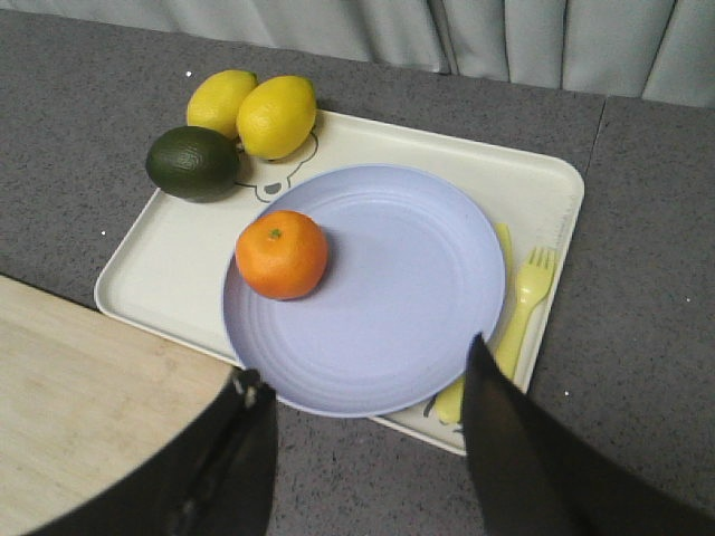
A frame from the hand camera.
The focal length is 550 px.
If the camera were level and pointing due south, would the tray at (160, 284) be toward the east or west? East
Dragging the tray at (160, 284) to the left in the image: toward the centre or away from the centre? Away from the centre
